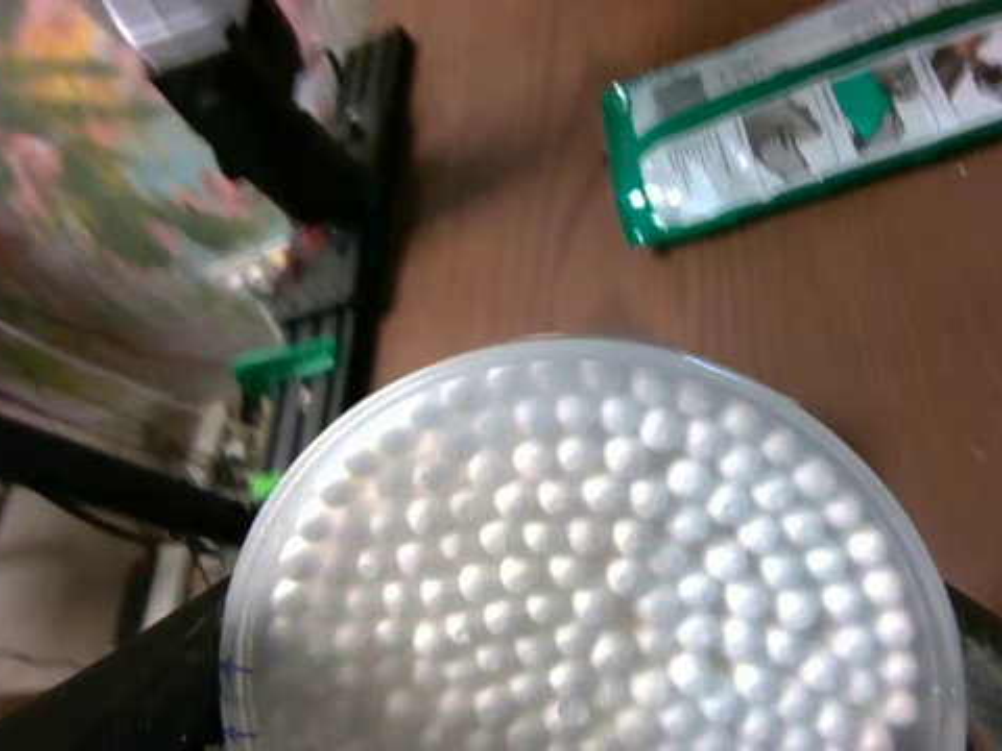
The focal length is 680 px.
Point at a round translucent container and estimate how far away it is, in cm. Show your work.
Position in the image: (581, 555)
Opposite edges: (247, 544), (921, 544)
Size in the image = 921 - 247 = 674 px
Physical size ≈ 7.2 cm
Distance from the camera = focal length * physical size / size in the image = 680 * 7.2 / 674 = 7.3 cm
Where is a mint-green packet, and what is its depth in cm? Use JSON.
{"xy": [888, 82], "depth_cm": 34.4}
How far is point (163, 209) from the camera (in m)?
1.340
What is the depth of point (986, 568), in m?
0.251
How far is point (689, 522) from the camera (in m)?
0.070
